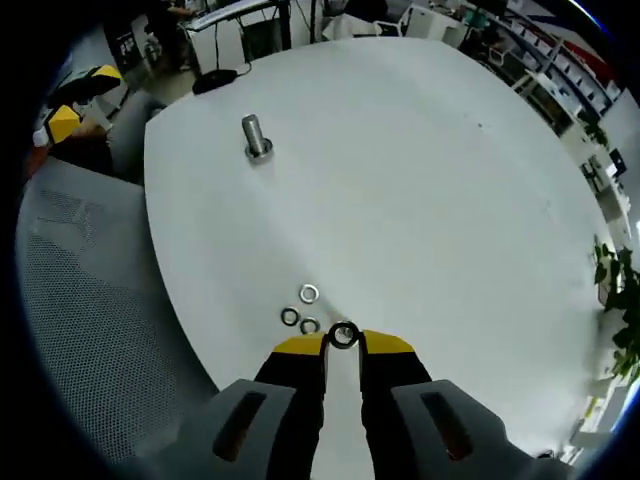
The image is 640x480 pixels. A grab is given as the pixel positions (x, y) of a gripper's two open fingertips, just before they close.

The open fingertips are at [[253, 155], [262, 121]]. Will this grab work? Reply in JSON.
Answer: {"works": true}

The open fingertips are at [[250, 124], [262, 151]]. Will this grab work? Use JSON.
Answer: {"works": true}

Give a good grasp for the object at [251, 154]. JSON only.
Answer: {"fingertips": [[235, 134], [277, 139]]}

